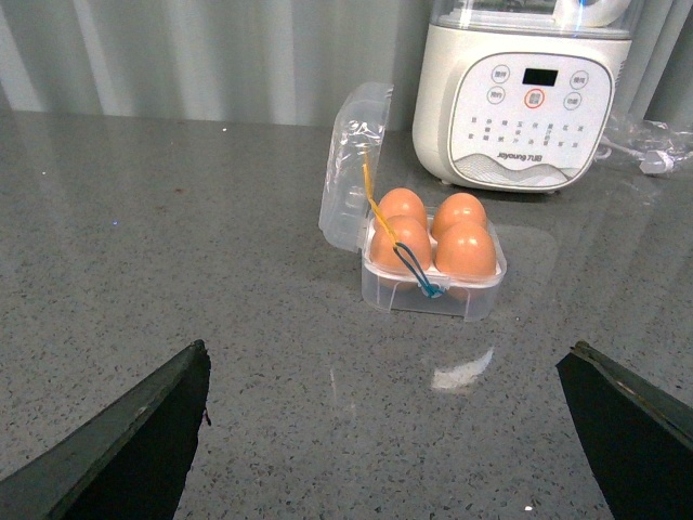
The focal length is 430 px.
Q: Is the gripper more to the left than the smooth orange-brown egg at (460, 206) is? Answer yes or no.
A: Yes
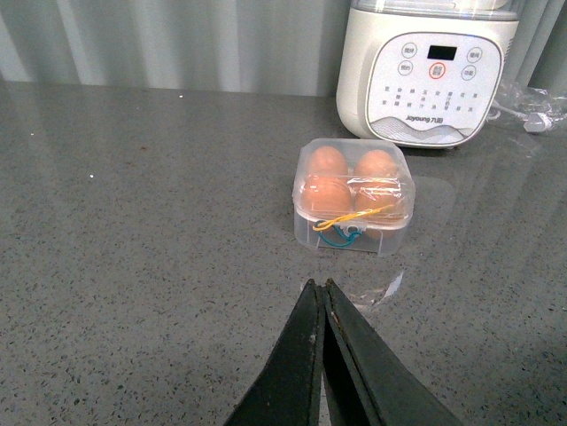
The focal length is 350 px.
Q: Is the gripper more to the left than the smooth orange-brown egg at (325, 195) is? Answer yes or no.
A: Yes
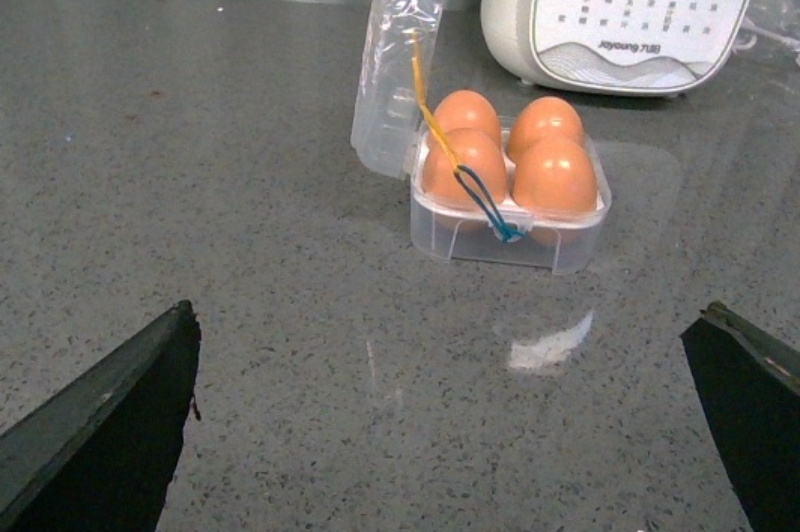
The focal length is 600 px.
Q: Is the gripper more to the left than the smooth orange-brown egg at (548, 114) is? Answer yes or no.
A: Yes
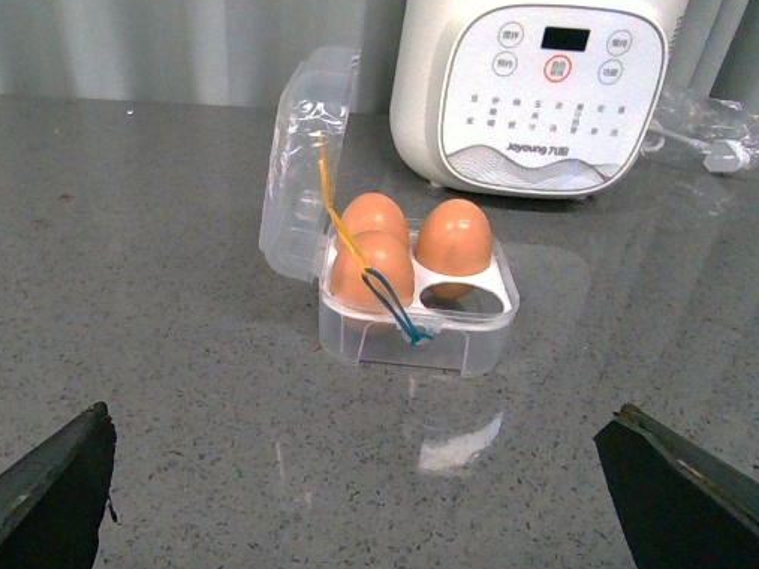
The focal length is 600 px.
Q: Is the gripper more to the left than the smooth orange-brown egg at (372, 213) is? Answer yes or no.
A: Yes
